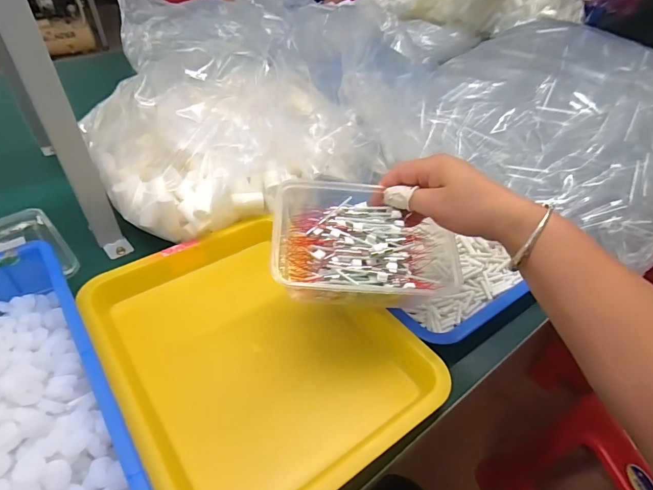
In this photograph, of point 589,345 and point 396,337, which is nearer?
point 589,345

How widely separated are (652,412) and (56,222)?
2.708 ft

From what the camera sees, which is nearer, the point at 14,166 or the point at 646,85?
the point at 646,85

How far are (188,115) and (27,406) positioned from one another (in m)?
0.362

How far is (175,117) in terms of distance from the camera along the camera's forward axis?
1.687 feet

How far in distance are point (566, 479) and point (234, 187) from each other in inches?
36.28

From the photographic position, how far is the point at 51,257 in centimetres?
42.9

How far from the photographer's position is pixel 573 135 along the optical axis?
522mm

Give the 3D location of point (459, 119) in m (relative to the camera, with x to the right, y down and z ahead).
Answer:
(0.181, -0.168, 0.567)

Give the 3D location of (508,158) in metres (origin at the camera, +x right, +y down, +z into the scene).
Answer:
(0.228, -0.107, 0.518)

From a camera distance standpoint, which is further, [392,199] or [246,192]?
[246,192]

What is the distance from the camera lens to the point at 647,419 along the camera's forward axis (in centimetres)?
27.4

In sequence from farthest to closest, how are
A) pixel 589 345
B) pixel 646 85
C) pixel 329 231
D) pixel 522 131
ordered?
pixel 646 85, pixel 522 131, pixel 329 231, pixel 589 345

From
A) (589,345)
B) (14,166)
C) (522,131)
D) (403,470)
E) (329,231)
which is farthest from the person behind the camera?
(403,470)

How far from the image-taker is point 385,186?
410 millimetres

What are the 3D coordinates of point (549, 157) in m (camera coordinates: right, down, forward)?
(0.281, -0.108, 0.524)

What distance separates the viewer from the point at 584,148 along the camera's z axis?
0.505m

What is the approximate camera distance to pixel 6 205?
654 mm

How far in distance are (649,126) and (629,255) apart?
7.23 inches

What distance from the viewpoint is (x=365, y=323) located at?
0.427 m

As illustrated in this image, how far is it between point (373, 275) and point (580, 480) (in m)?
0.824

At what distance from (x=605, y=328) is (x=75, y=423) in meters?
0.408

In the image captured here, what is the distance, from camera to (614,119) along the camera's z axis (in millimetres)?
522
